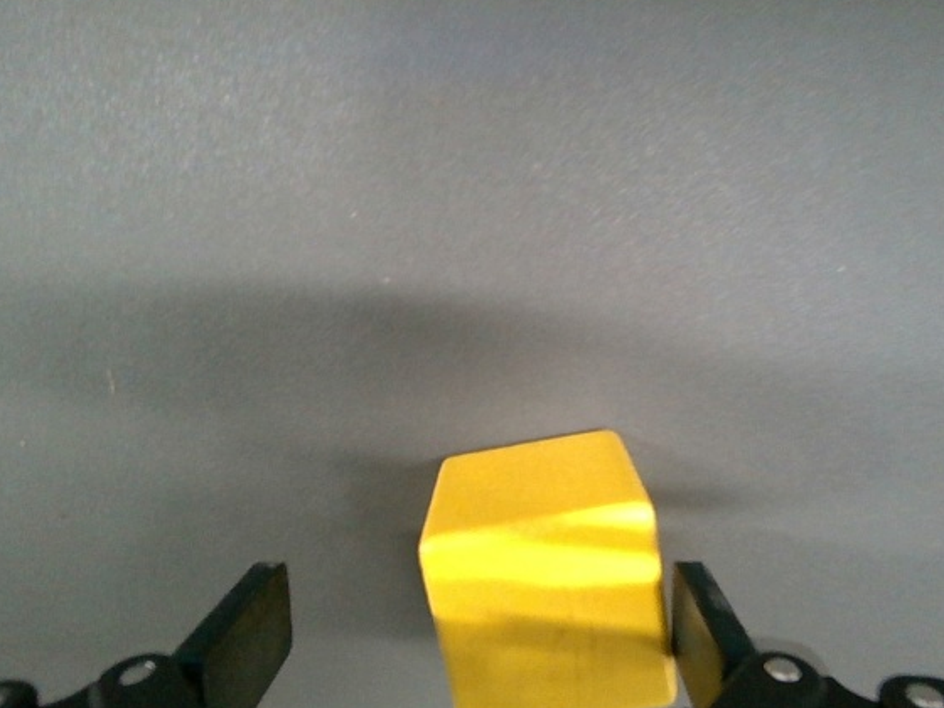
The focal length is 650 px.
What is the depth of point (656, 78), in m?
0.16
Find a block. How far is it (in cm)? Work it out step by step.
Position in the image: (541, 567)
Edge pixels: (428, 601), (659, 564)
Apparent size = √((659 - 428)² + (601 - 564)²) = 234 px
Real size ≈ 4.7 cm
Depth = focal length × real size / apparent size = 650 × 4.7 / 234 = 13.1 cm
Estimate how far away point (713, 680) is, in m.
0.12
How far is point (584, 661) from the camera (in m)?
0.13
